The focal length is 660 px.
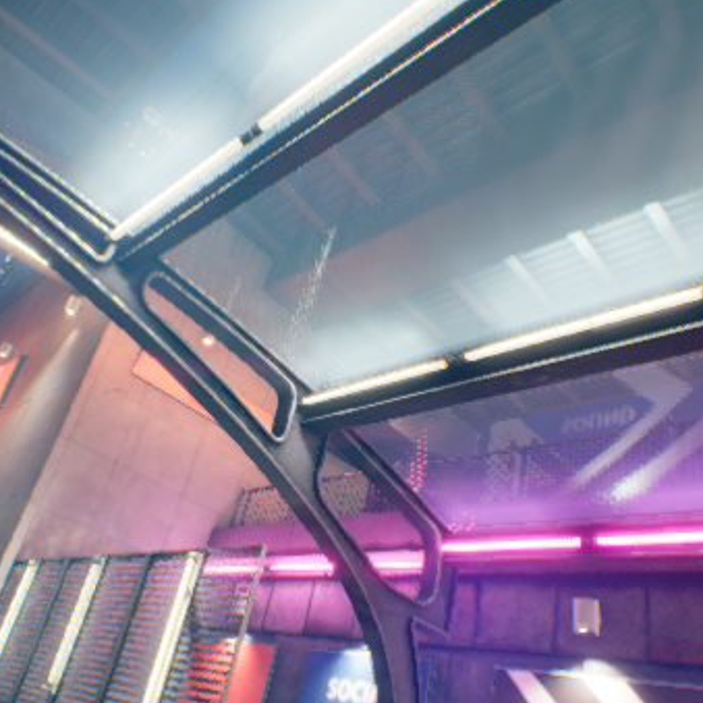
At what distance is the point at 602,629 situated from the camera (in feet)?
27.6

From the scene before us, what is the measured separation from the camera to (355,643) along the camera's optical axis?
427 inches

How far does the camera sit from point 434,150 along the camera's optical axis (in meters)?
15.6

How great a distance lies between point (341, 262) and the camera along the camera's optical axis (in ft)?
55.9

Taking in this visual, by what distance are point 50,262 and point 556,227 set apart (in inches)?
443

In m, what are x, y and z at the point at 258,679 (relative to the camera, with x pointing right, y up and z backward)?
(-1.74, -6.05, -11.66)

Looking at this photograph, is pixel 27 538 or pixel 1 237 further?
pixel 1 237

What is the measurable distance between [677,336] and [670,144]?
28.6 ft

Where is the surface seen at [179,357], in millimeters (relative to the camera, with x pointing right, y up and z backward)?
(-1829, -85, -6895)

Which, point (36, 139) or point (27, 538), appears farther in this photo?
point (36, 139)

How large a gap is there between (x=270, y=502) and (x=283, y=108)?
13510mm

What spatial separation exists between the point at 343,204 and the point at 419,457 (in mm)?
10491

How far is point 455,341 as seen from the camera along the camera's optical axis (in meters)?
20.6

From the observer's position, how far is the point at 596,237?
16879 millimetres

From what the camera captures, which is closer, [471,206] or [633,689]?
[633,689]

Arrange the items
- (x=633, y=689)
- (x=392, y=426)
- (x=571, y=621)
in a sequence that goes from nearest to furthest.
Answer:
1. (x=633, y=689)
2. (x=571, y=621)
3. (x=392, y=426)

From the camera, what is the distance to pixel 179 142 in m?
19.4

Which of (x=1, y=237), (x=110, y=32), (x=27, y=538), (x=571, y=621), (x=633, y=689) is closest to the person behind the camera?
(x=633, y=689)

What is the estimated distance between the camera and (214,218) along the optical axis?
19.2 ft

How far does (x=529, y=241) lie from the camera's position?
1526 cm

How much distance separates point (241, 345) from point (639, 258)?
12.8 metres

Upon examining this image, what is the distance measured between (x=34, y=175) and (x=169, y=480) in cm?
1003

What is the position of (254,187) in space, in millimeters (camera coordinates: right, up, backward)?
(-806, 1302, -5446)
